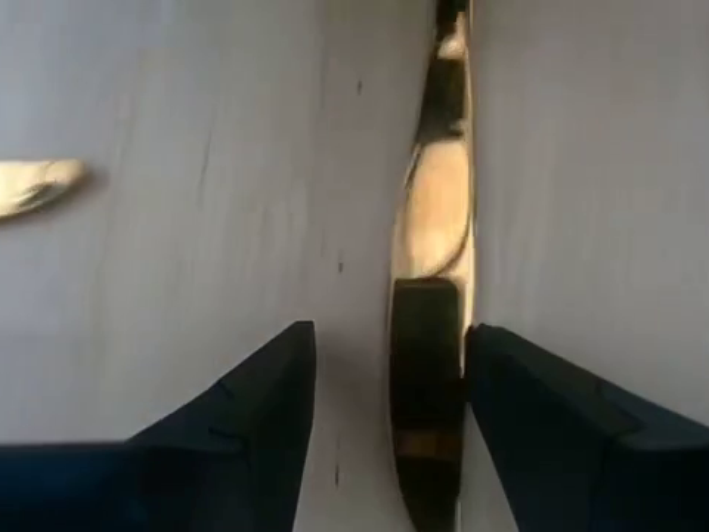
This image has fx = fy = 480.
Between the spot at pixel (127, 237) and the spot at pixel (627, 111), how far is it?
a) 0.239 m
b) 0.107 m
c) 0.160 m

b

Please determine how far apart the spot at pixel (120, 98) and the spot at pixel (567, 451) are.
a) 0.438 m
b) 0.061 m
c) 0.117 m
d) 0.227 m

c

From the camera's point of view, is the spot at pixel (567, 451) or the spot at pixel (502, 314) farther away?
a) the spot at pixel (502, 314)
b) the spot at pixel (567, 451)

a

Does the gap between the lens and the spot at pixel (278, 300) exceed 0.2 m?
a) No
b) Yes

a

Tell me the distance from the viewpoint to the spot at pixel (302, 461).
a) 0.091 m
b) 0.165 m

a

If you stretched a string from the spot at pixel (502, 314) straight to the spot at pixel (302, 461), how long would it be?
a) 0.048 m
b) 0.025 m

a

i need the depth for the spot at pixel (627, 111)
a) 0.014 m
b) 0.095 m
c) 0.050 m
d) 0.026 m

b

